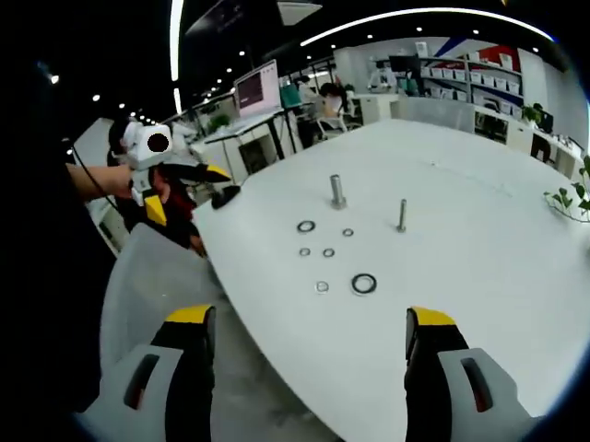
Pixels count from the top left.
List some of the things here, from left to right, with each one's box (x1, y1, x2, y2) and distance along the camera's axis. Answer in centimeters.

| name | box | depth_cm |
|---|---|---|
| laptop | [204, 60, 283, 143] | 72.7 |
| metal washer | [297, 220, 315, 233] | 35.9 |
| metal washer | [315, 281, 329, 294] | 25.1 |
| silver metal bolt | [330, 175, 347, 210] | 37.6 |

